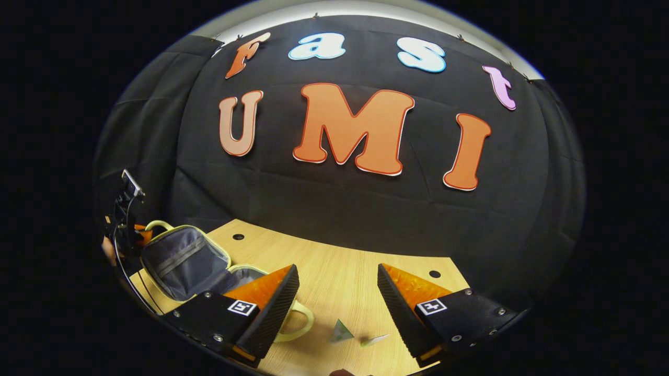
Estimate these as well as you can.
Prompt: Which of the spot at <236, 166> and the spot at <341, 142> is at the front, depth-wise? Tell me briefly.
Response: The spot at <341, 142> is nearer the lens.

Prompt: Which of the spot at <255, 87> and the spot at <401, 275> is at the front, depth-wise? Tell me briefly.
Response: The spot at <401, 275> is nearer the lens.

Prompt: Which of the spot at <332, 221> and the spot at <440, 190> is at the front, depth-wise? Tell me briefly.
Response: The spot at <440, 190> is nearer the lens.

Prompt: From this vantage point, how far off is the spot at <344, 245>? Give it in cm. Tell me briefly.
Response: It's roughly 67.2 cm from the lens.

